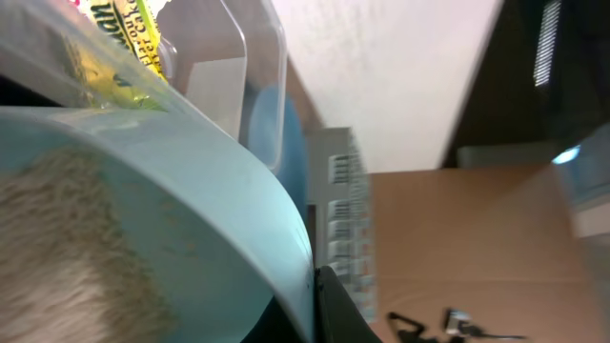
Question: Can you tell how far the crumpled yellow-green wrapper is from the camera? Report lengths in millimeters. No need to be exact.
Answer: That's 157 millimeters.

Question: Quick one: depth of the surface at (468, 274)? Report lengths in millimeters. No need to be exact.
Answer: Estimated at 1066 millimeters.

